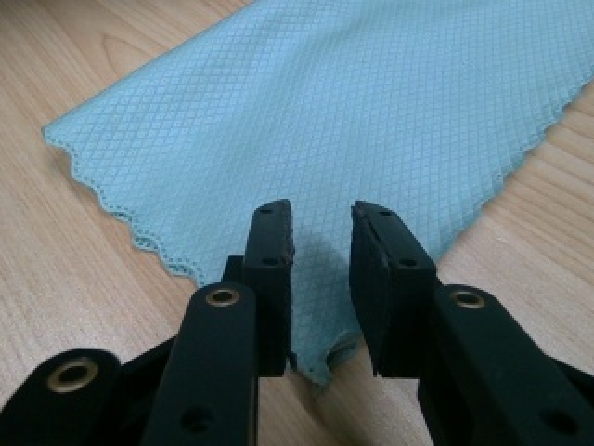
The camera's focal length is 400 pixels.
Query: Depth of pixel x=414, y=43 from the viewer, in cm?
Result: 16.2 centimeters
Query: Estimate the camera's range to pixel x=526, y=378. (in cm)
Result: 5.1 centimeters
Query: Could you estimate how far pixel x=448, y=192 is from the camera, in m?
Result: 0.125 meters
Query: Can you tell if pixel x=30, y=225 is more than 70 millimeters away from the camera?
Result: yes
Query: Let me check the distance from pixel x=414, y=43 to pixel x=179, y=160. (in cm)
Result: 10.5 centimeters
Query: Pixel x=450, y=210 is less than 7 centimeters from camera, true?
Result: no
